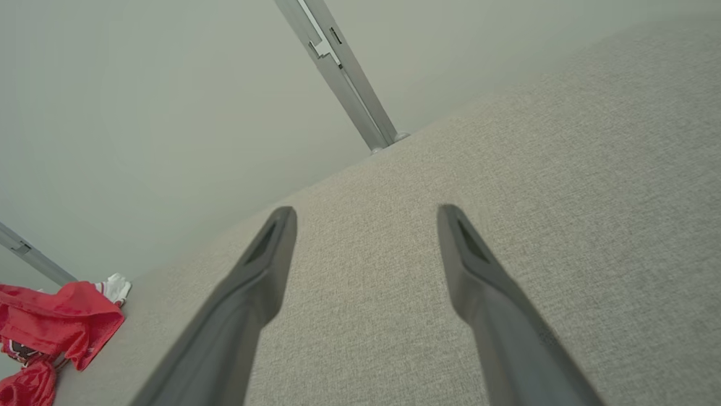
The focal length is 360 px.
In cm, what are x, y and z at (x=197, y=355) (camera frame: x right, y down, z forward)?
(-2.9, 2.8, 6.5)

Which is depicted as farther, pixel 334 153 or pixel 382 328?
pixel 334 153

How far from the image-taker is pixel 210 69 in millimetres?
626

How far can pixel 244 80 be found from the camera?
2.106 ft

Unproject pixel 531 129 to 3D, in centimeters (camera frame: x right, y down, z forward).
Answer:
(15.2, -6.5, 31.4)

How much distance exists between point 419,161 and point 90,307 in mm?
453

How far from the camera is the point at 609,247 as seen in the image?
205mm

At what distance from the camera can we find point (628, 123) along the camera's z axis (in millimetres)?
264

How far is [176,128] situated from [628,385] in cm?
74.4

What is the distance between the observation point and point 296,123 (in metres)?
0.692

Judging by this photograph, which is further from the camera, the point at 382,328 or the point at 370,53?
the point at 370,53

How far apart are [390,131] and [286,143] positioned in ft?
0.698

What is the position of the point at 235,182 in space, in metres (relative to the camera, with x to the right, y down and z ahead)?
(-0.267, -0.044, 0.753)

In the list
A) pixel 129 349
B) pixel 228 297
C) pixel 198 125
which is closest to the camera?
pixel 228 297

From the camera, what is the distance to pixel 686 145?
22.6cm

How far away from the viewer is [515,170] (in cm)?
28.5

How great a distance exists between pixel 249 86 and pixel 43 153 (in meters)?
0.458

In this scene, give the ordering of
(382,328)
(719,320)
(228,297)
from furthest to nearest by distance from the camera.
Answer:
(382,328)
(719,320)
(228,297)

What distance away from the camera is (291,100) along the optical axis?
667 millimetres

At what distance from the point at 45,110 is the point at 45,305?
426 millimetres

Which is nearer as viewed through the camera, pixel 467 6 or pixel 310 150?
pixel 467 6

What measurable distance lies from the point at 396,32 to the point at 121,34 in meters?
0.477

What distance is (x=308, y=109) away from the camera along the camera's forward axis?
26.74 inches
